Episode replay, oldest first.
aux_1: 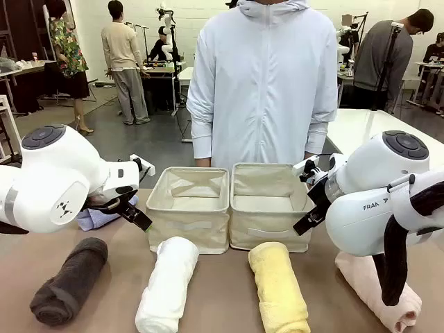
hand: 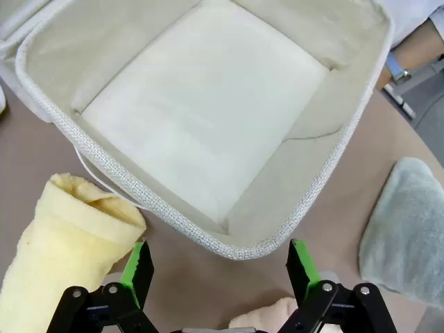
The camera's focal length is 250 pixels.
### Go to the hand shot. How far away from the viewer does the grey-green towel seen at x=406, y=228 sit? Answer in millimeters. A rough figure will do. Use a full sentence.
In camera coordinates, the grey-green towel seen at x=406, y=228 has a depth of 204 mm.

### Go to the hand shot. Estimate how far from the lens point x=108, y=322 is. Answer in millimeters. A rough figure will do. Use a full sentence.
From the look of it, point x=108, y=322 is 86 mm from the camera.

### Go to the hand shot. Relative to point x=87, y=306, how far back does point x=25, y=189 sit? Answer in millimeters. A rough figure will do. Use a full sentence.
Along the optical axis, point x=25, y=189 is offset behind point x=87, y=306 by 139 mm.

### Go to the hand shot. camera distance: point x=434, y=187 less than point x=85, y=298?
no

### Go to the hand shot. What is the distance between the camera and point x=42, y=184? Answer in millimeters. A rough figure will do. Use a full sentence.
From the look of it, point x=42, y=184 is 225 mm from the camera.

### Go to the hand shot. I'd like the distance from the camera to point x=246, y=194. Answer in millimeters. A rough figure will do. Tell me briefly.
The depth of point x=246, y=194 is 251 mm.

